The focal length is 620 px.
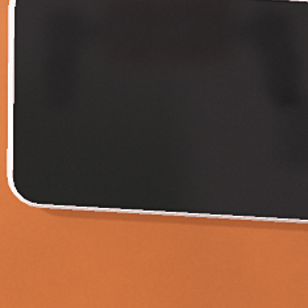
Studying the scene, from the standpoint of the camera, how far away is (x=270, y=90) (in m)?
0.175

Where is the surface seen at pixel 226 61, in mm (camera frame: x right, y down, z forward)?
(21, -26, 172)

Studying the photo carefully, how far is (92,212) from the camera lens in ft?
0.654

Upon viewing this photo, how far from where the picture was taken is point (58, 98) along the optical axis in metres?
0.177

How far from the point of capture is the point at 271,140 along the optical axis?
180mm

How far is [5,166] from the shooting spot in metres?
0.194

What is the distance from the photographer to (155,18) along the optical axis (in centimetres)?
16.8

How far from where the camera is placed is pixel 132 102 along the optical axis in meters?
0.177

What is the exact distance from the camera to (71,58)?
17.3cm

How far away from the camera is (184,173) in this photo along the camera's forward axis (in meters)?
0.185
